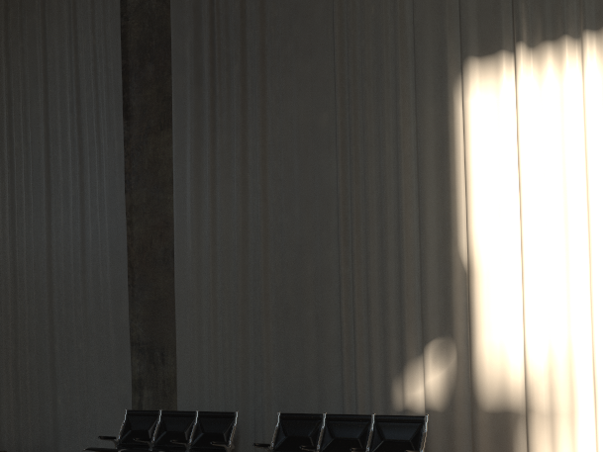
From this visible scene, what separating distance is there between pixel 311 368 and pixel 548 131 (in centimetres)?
368

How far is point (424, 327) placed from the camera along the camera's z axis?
9127 millimetres

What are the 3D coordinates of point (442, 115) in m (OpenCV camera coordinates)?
(1.47, -1.14, 9.34)

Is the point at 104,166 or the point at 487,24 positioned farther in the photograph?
the point at 104,166

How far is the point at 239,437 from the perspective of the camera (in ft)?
34.1

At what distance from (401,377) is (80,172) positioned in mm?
5898

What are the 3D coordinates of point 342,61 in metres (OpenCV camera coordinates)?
(0.46, -1.83, 10.15)

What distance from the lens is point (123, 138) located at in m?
12.2

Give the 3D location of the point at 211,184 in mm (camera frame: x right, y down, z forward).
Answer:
(-1129, -506, 11087)

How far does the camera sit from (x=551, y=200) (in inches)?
336

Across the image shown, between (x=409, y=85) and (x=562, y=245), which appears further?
(x=409, y=85)

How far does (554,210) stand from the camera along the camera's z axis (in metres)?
8.51

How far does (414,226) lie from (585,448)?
2923 mm

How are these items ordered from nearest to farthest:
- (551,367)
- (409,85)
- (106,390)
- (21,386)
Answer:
(551,367)
(409,85)
(106,390)
(21,386)

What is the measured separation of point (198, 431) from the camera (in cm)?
981

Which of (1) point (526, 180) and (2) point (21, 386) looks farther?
(2) point (21, 386)

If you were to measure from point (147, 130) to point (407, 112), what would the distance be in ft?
13.5

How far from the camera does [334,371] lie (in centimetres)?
981

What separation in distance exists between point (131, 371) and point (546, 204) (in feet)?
20.4

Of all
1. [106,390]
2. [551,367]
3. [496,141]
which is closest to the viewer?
[551,367]

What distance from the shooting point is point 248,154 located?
1091 centimetres

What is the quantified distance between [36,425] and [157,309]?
295 centimetres

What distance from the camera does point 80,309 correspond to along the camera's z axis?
40.6ft
